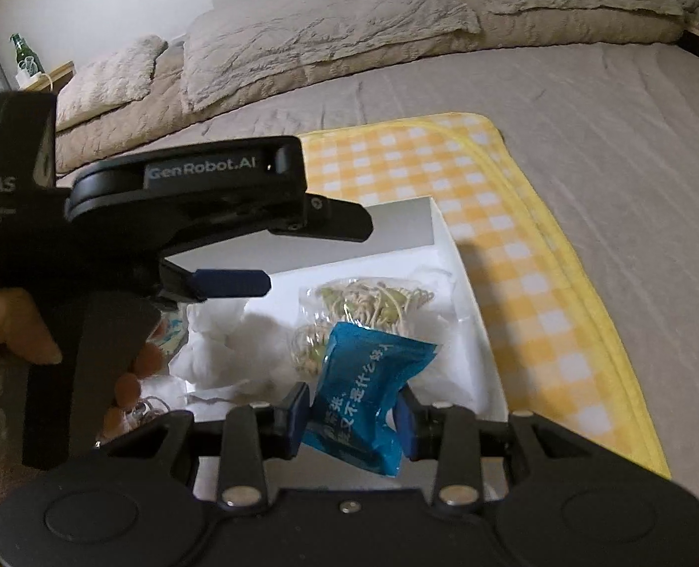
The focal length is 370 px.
From the lens, the bed at x=594, y=118 is about 41.2 centimetres away.
From the lens, the spot at pixel x=633, y=371 is about 19.0 centimetres away.
From the lens, the spot at pixel x=281, y=308 is about 30.2 centimetres away.
From the lens, the spot at pixel x=468, y=41 is about 66.9 centimetres away.
From the lens, the spot at pixel x=409, y=262 is about 30.5 centimetres away.
From the lens, the spot at pixel x=521, y=250 is about 28.7 centimetres away.
The spot at pixel x=316, y=347 and the bed at x=594, y=118 are 50.4 centimetres apart.
